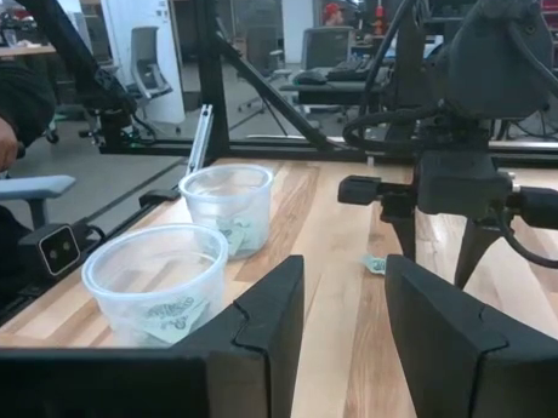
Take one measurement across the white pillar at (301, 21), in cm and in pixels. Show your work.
Physical size ≈ 32.0 cm
Edge pixels: (284, 22), (316, 21)
Size in pixels = sqrt((316 - 284)^2 + (22 - 21)^2) = 32 px
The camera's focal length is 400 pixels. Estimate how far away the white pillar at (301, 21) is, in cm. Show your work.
Depth = focal length * physical size / size in pixels = 400 * 32.0 / 32 = 400.0 cm
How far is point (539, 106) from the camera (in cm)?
23.2
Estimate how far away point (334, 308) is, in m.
0.37
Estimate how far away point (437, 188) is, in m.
0.27
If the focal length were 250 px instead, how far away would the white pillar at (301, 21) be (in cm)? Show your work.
Depth = focal length * physical size / size in pixels = 250 * 32.0 / 32 = 250.0 cm
